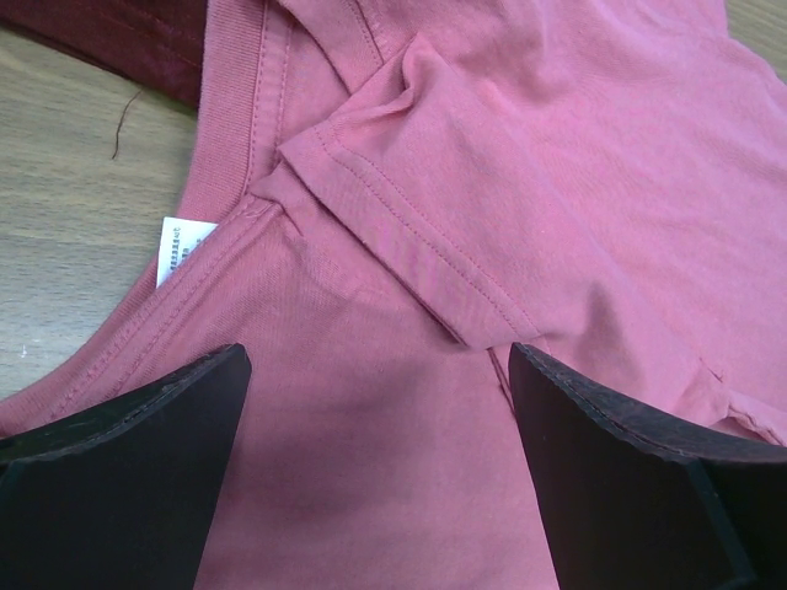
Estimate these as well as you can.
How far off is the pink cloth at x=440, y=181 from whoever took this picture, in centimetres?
It's 16.5cm away.

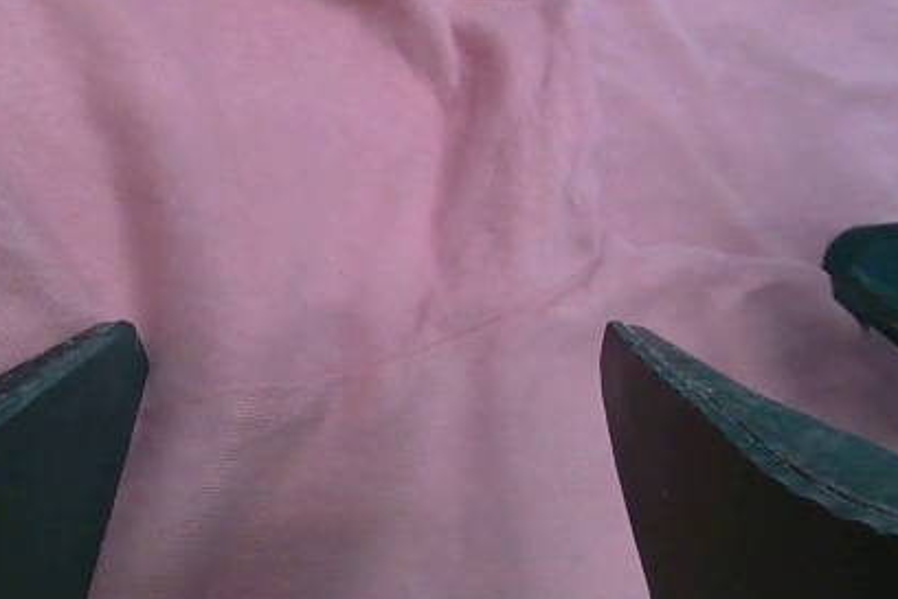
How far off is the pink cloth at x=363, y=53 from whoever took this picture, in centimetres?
It's 20.0cm away.

